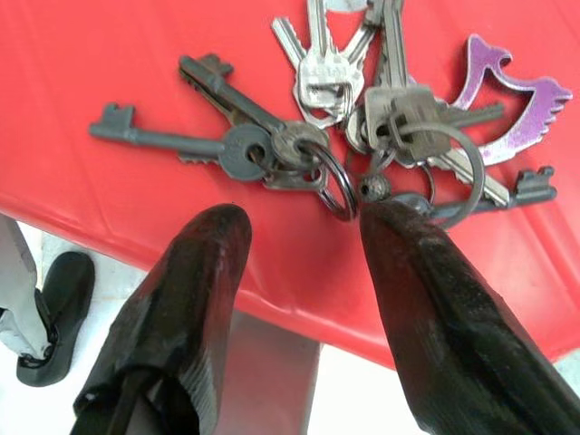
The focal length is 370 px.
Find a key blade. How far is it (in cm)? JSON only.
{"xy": [285, 32], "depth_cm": 12.3}
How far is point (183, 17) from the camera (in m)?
0.127
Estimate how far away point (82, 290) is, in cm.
55.4
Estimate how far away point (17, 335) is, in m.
0.446
